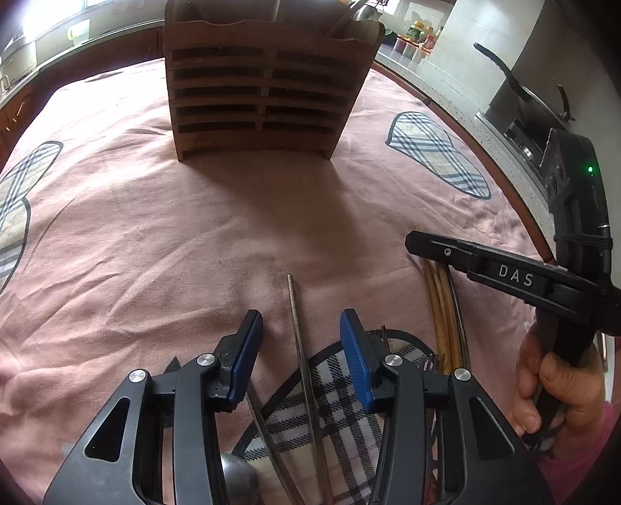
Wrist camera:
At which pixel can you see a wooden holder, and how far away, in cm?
(255, 93), 14.2 cm
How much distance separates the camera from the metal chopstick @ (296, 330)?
12.6 cm
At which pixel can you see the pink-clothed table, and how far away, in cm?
(155, 232), 13.4 cm
